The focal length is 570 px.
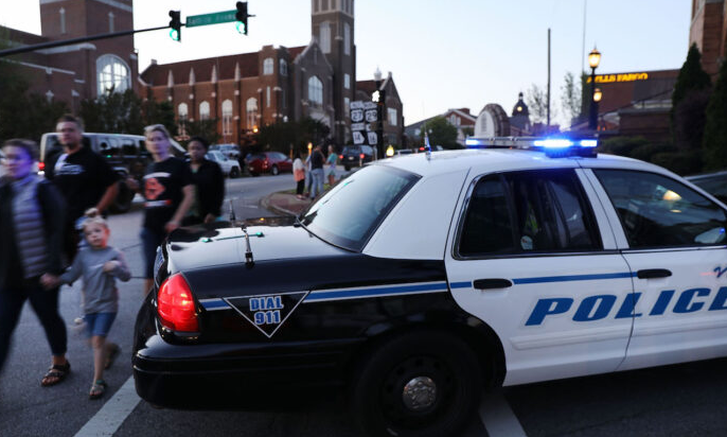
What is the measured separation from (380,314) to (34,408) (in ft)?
7.98

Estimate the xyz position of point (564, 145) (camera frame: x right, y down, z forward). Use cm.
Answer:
(127, -46, 364)

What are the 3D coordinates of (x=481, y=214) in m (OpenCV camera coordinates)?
(0.66, -0.02, 3.18)

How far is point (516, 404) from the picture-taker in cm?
368

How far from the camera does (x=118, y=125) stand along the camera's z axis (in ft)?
103

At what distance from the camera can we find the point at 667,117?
32.2m

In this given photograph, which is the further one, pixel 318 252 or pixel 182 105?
pixel 182 105

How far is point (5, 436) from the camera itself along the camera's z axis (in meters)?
3.29

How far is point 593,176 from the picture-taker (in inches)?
134

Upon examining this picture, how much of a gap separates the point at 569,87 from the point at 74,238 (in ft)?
152

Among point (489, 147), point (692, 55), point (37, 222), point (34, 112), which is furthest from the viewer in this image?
point (34, 112)

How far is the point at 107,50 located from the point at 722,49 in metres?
44.4

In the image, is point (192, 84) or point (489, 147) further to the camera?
point (192, 84)

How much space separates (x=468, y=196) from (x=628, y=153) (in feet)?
79.4

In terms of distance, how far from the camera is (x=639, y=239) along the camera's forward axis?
3427 mm

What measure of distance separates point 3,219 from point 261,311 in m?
2.07

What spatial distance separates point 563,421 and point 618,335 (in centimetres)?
62

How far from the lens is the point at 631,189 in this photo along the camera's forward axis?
3.58m

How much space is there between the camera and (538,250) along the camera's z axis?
10.6 feet

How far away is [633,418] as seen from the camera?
3460 millimetres

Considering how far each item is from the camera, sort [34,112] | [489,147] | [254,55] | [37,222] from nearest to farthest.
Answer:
[37,222]
[489,147]
[34,112]
[254,55]

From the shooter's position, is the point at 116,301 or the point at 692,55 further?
the point at 692,55

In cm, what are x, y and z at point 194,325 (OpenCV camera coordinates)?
(-81, 51, 274)
